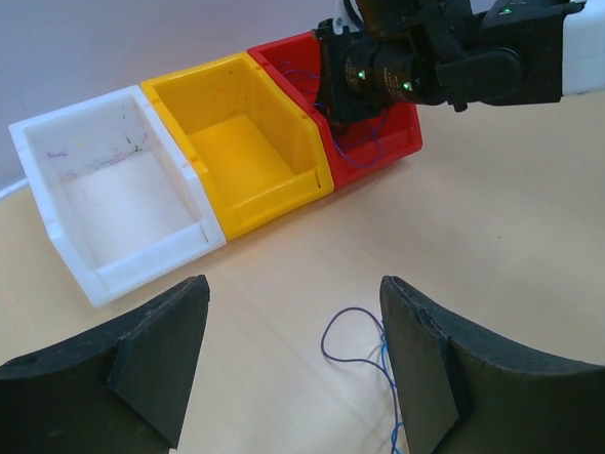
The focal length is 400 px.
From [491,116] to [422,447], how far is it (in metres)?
0.520

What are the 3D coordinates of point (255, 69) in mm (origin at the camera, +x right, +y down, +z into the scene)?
(-49, -166, 427)

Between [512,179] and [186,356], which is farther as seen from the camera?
[512,179]

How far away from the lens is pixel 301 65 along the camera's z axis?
490 millimetres

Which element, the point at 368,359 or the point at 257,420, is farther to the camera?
the point at 368,359

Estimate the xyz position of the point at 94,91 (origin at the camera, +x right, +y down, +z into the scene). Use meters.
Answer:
(-0.218, -0.142, 0.426)

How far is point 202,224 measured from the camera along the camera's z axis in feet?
1.138

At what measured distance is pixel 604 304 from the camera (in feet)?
1.231

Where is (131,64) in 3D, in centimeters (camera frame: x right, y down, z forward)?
(-18.3, -17.5, 43.7)

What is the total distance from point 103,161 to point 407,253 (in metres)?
0.333

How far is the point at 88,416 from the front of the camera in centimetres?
6.8

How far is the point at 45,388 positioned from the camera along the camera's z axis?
0.058 metres

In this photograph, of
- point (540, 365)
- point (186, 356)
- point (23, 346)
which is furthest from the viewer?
point (23, 346)

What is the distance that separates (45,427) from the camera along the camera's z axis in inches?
2.27

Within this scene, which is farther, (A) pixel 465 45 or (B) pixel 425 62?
(B) pixel 425 62

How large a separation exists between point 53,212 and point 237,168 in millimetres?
189

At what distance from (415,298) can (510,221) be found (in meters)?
0.367

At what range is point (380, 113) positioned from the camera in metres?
0.388

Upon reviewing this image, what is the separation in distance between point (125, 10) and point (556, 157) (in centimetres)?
50.7

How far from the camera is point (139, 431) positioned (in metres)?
0.088

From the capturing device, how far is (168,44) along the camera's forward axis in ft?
1.497

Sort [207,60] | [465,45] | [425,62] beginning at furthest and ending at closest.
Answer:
[207,60]
[425,62]
[465,45]

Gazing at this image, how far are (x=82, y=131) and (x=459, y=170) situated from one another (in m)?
0.405
